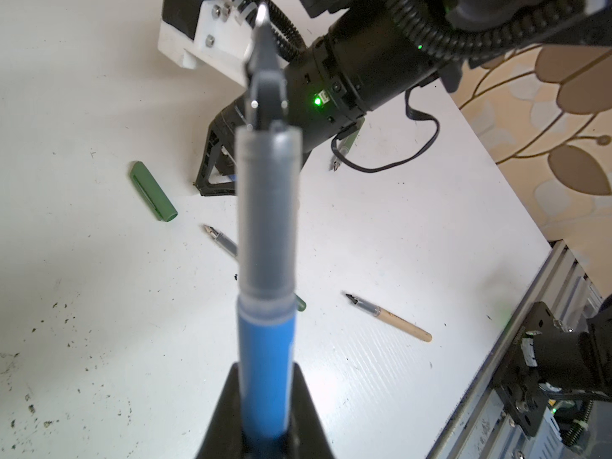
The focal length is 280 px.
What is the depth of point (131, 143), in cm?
27.3
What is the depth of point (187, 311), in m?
0.24
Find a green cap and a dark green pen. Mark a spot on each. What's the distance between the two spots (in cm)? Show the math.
Green cap: pixel (144, 181), depth: about 25.5 cm
Dark green pen: pixel (217, 235), depth: about 27.1 cm
Difference in the image plane: about 7.9 cm
Depth difference = 27.1 - 25.5 = 1.6 cm
Distance = sqrt(difference in the image plane^2 + depth difference^2) = sqrt(7.9^2 + 1.6^2) = 8.1 cm
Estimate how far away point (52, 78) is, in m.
0.27
